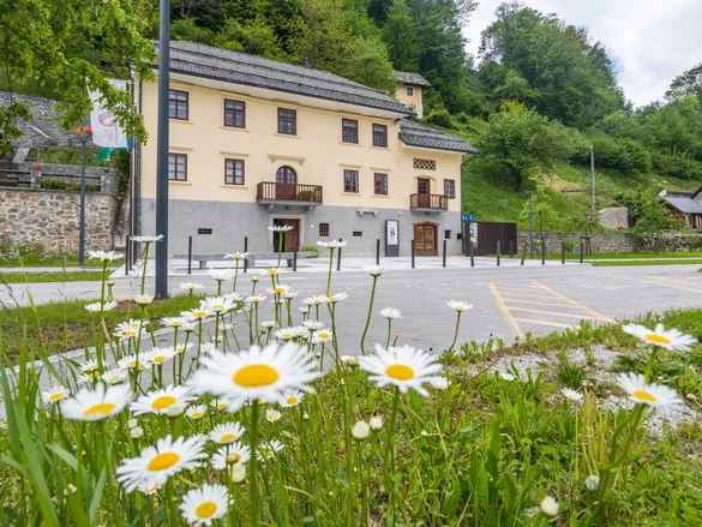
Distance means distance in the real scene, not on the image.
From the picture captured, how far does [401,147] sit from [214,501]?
27283mm

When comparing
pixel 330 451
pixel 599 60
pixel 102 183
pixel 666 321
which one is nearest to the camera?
pixel 330 451

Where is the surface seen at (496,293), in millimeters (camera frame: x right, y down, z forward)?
(2703, 557, 7633)

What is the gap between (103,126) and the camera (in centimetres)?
1522

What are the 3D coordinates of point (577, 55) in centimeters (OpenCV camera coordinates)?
(3204, -2930, 5752)

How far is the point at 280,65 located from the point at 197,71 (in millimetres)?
7517

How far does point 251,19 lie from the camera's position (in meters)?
35.1

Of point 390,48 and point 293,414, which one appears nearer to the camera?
point 293,414

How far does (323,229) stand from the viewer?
2425 cm

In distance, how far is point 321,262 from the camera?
19.0 metres

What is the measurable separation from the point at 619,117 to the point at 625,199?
27165 millimetres

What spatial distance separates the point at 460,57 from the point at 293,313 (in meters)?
55.7

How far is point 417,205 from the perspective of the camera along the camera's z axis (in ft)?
85.8

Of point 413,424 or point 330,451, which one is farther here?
point 413,424

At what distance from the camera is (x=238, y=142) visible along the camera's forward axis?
22.4 meters

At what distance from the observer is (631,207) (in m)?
33.1

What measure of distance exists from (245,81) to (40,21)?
1971 cm

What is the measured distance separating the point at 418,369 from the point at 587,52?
82.7m

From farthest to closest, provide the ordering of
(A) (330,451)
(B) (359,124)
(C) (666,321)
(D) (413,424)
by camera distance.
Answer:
(B) (359,124) → (C) (666,321) → (D) (413,424) → (A) (330,451)

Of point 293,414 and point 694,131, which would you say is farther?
point 694,131

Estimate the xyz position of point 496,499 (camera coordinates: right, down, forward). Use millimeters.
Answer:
(433, 704, 1223)

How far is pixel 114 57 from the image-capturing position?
4.44 metres

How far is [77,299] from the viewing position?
18.5ft
